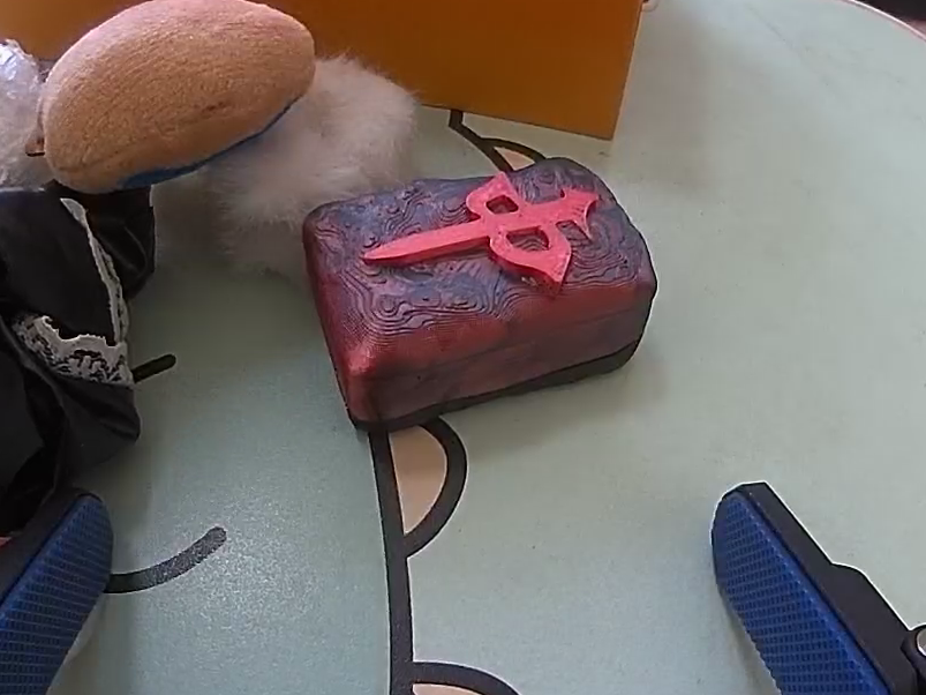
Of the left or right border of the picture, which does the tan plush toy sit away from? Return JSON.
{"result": "right"}
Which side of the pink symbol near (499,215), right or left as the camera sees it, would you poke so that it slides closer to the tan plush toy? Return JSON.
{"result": "right"}
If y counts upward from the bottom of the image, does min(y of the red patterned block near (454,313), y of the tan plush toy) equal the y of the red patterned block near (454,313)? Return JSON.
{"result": "yes"}
